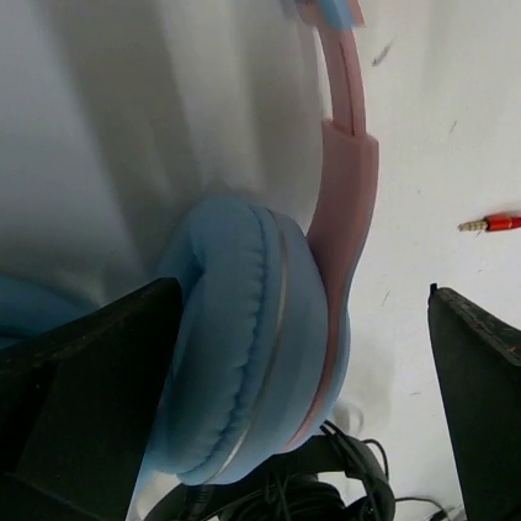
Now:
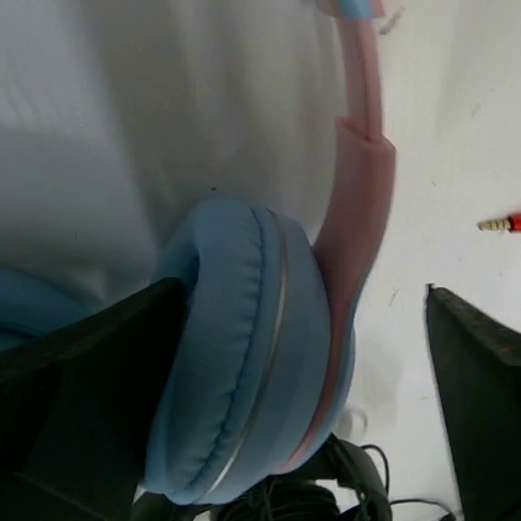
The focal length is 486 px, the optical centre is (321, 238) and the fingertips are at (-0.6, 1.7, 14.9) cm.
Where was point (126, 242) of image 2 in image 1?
[121, 247]
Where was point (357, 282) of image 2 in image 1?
[350, 266]
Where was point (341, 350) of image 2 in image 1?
[338, 332]
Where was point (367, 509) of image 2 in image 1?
[373, 497]
